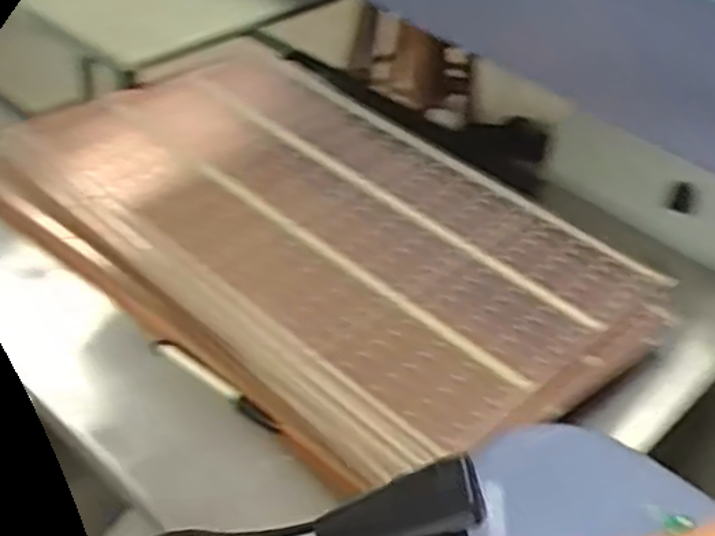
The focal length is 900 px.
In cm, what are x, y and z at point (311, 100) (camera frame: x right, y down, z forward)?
(-5.4, -19.5, 105.3)

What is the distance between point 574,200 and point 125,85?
539mm

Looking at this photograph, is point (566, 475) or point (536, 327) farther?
point (536, 327)

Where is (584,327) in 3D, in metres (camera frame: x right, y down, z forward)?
(0.202, 0.053, 0.802)

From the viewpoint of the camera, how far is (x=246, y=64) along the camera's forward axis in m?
1.10

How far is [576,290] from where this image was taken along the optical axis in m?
0.84

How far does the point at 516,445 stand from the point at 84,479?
1.210ft

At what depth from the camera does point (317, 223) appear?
2.871 feet

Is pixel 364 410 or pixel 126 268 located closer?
pixel 364 410

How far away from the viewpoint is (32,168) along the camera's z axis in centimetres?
90.4

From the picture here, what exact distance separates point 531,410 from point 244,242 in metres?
0.30

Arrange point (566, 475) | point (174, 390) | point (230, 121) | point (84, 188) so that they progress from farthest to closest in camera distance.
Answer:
point (230, 121), point (84, 188), point (174, 390), point (566, 475)

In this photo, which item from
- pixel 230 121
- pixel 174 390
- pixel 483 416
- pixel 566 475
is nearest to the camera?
pixel 566 475

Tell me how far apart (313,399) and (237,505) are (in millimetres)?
105

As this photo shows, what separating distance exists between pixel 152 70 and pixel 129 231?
0.31 metres

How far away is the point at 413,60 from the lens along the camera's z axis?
222.0 centimetres

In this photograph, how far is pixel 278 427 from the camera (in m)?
0.72

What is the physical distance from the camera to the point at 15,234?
87.4cm

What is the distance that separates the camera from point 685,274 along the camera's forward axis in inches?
39.37

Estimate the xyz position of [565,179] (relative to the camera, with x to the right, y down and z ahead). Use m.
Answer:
(0.242, -0.103, 1.048)

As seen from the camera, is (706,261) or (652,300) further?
(706,261)

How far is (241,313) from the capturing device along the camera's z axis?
0.77 m

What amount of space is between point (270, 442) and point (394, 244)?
240mm
